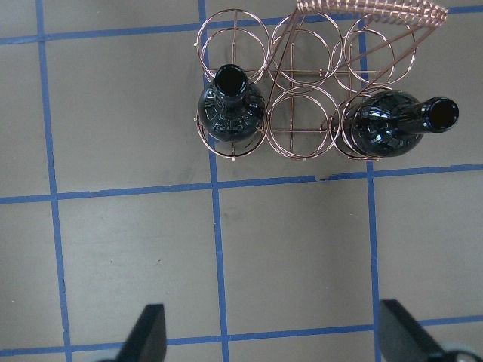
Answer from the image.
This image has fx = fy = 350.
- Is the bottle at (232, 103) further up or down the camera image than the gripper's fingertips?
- Up
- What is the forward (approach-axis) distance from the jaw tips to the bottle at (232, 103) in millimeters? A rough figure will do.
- 150 mm
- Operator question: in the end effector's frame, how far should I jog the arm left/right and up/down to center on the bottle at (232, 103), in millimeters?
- Left by 22 mm, up by 112 mm
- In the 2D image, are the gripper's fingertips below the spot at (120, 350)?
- No
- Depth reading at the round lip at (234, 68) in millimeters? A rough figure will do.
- 273 mm
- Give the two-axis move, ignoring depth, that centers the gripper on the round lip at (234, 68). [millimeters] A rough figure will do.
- Left by 19 mm, up by 136 mm
